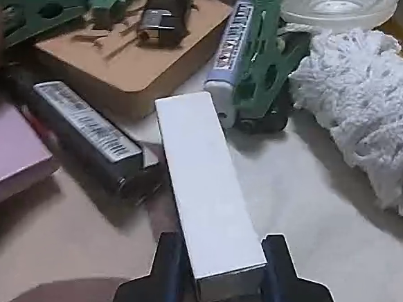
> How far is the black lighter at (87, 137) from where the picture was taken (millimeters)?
135 mm or so.
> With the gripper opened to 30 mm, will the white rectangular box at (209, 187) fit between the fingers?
Yes
